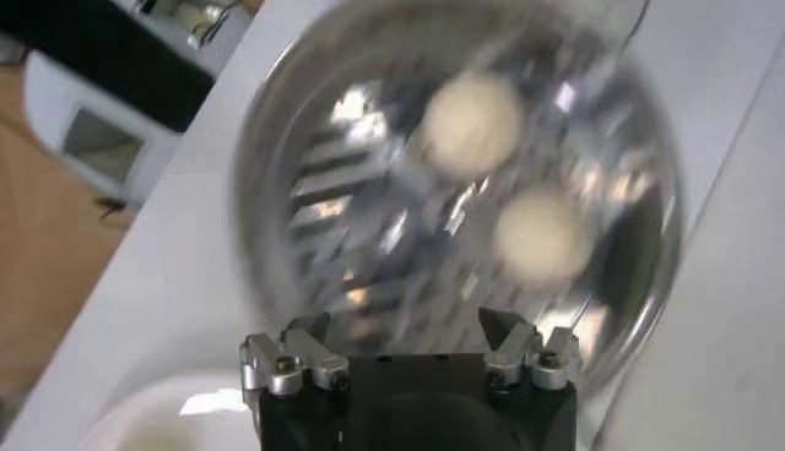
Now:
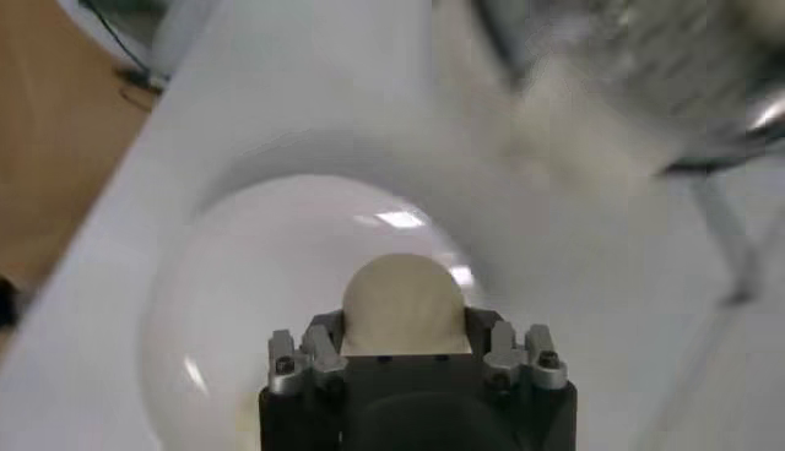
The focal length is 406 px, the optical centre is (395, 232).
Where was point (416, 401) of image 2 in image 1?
on the gripper
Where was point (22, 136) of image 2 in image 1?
[16, 261]
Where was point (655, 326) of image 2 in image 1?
out of view
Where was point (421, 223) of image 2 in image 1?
hidden
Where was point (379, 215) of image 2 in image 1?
hidden
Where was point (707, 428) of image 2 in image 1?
out of view
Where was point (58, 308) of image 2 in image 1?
out of view
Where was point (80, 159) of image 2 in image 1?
[67, 278]
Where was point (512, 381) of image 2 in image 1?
on the gripper
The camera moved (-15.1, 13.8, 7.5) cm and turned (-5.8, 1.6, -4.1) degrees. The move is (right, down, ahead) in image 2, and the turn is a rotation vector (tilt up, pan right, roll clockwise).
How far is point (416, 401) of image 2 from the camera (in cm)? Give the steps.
Match in image 1: it moves with the camera, so can't triangulate
Depth ~ 13.0 cm
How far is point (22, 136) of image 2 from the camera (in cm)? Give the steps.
Match in image 1: (16, 261)
Lens distortion: small
Without the rotation = (16, 261) rotated by (5.8, -1.6, 4.1) degrees = (-6, 192)
Disparity in y = 192 - 136 = 56 px
Pixels from centre = 192 - 232 = -40 px
Depth = (focal length * move down - pixels from centre * move ahead) / disparity = (406 * 13.8 - (-40) * 7.5) / 56 = (5602.8 - (-300)) / 56 = 5902.8 / 56 = 105.4 cm
